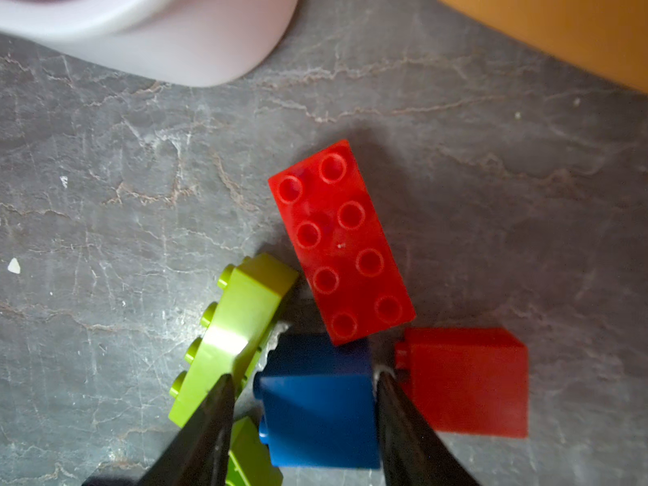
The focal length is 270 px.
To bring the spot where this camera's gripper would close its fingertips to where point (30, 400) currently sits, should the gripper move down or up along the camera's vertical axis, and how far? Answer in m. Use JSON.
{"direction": "down", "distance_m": 0.039}

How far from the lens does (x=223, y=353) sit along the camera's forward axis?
3.76 inches

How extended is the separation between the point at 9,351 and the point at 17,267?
0.050 m

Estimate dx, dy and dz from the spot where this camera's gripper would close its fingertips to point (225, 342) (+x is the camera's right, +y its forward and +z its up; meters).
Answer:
(-0.026, 0.000, 0.015)

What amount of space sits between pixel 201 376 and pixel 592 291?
146mm

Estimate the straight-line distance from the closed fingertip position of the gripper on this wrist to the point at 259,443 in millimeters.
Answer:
54

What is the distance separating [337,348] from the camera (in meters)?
0.106

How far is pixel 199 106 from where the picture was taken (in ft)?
0.383

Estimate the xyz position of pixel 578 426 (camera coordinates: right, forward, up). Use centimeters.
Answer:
(9.7, 11.6, -6.6)

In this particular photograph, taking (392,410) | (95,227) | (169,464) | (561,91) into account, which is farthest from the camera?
(95,227)

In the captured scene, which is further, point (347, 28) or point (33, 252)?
point (33, 252)

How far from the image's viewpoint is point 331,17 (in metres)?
0.107

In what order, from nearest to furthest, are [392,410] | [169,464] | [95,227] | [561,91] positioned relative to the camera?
[169,464]
[392,410]
[561,91]
[95,227]

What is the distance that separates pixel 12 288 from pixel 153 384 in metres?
0.099

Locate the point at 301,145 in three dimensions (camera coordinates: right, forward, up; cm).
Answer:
(-1.0, 11.4, 3.9)

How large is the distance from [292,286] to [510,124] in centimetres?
9.8

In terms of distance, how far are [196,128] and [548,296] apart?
157mm

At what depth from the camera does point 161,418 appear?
139 mm

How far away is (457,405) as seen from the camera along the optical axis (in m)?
0.104

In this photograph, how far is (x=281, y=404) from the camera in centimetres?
9.3

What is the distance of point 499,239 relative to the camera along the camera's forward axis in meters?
0.110

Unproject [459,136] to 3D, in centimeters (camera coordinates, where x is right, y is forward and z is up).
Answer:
(5.0, 10.7, 3.8)

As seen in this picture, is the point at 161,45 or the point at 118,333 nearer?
the point at 161,45

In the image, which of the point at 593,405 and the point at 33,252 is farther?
the point at 33,252

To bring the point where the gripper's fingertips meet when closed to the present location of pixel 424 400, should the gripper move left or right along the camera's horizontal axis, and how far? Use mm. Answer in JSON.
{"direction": "right", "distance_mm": 45}

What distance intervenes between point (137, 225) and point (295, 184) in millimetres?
88

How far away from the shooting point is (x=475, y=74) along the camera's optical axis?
104mm
